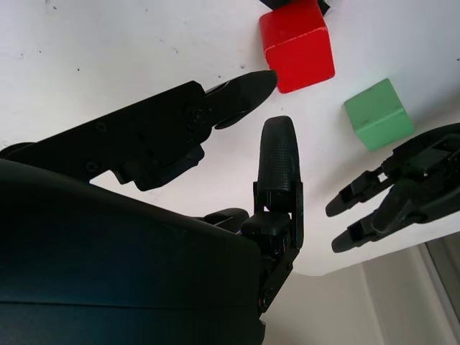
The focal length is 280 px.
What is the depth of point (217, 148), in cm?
37.8
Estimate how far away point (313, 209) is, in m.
0.526
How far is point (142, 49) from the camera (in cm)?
25.8
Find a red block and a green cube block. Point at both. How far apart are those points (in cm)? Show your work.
Red block: at (296, 43), depth ~ 19.9 cm
Green cube block: at (381, 121), depth ~ 27.7 cm
Gap across the image ~ 10.8 cm
Depth gap = 27.7 - 19.9 = 7.8 cm
Straight-line distance = sqrt(gap across the image**2 + depth gap**2) = sqrt(10.8**2 + 7.8**2) = 13.3 cm
